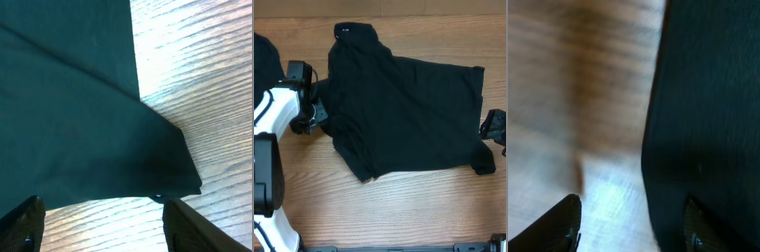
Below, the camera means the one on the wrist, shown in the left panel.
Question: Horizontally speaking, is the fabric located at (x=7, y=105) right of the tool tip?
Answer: No.

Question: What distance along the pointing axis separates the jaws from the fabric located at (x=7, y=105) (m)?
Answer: 0.180 m.

